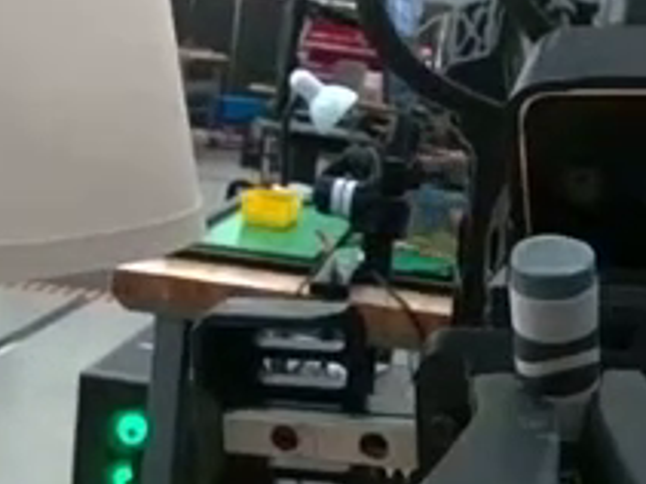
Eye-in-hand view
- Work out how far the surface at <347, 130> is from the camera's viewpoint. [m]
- The depth is 2.349 m.
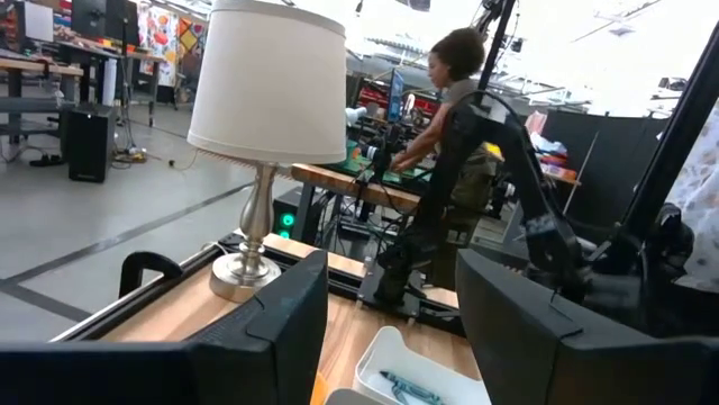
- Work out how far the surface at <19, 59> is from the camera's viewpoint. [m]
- The depth is 2.869 m.
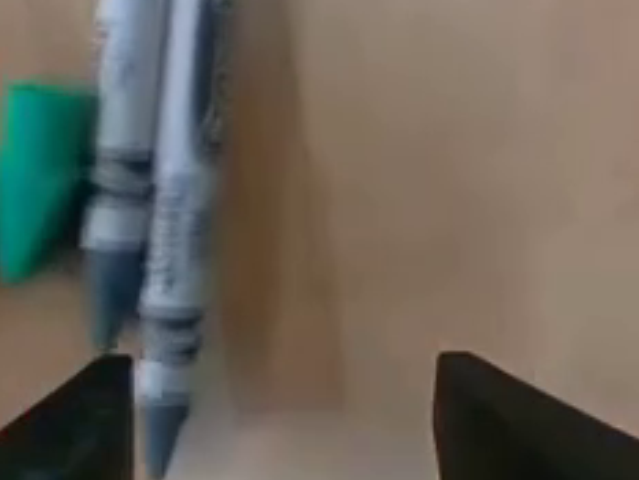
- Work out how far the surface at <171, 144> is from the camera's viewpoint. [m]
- The depth is 0.114 m.
